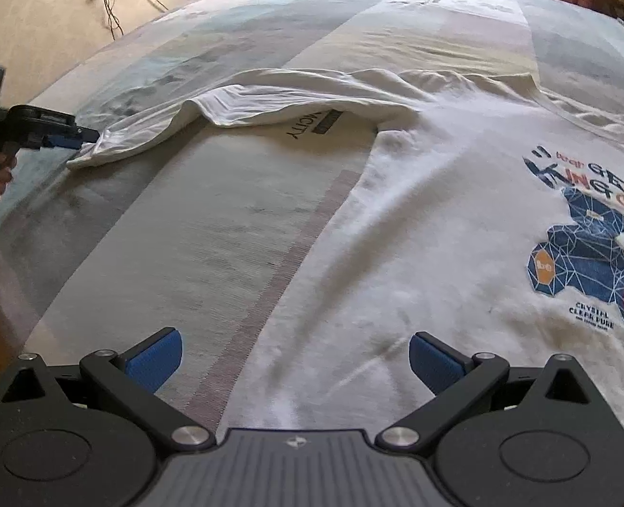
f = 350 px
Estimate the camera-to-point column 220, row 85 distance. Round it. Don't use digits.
Forty-three centimetres.
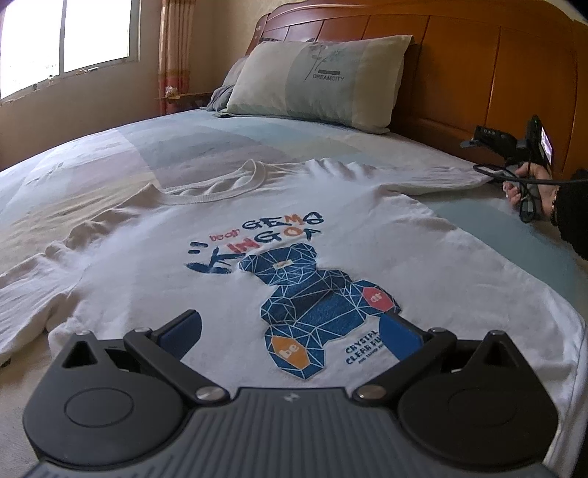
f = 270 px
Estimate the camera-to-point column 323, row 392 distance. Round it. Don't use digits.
Six centimetres.
